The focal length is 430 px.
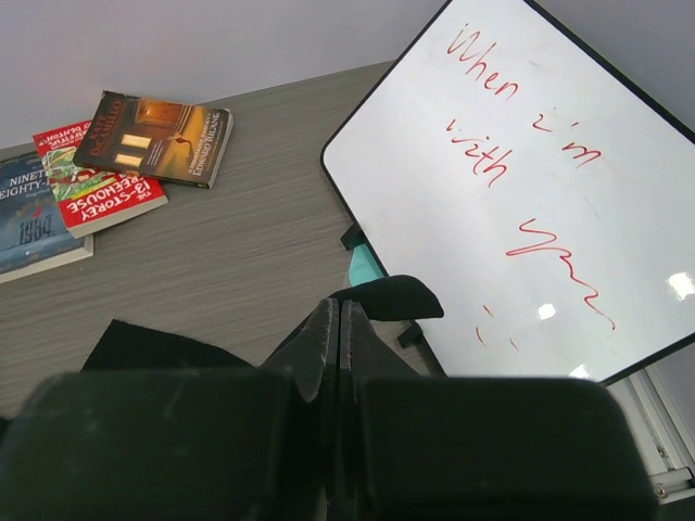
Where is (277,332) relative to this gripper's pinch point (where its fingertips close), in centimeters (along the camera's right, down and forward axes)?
(-8.2, 6.8, 35.7)

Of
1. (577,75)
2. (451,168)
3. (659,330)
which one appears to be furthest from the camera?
(451,168)

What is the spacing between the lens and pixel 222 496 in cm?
2.9

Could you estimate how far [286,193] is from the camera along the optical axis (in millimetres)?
593

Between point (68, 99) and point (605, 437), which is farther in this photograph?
point (68, 99)

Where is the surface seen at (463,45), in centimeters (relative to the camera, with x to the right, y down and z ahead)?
(12.4, -23.3, 45.8)

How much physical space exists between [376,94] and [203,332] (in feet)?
1.187

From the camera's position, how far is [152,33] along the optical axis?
57.3cm

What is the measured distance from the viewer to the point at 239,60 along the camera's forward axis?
636 millimetres

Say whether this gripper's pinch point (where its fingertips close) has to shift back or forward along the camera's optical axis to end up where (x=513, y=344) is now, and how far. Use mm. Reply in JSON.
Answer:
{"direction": "forward", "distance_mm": 249}

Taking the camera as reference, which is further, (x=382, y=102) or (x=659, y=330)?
(x=382, y=102)

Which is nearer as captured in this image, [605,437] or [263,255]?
[605,437]

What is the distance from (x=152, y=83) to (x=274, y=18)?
209 millimetres

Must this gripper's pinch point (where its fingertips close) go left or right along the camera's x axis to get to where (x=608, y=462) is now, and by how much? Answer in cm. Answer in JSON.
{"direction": "right", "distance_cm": 2.2}

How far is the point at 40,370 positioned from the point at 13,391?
35 millimetres

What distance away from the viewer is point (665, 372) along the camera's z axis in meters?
0.463

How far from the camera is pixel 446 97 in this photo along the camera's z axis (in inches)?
18.32

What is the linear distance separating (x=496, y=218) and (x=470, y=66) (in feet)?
0.554

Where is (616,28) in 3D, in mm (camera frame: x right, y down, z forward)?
(281, -244, 443)

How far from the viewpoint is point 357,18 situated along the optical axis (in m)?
0.617

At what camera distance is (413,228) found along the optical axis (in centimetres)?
47.8

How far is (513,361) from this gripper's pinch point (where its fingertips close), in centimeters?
30.3

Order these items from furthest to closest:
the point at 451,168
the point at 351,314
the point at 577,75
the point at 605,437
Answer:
1. the point at 451,168
2. the point at 577,75
3. the point at 351,314
4. the point at 605,437

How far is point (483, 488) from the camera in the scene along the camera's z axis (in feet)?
0.097

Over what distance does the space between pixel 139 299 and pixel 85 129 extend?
296 mm

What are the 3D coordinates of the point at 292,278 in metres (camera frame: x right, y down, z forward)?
(-0.071, 0.023, 0.536)

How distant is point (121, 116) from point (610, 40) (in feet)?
2.111
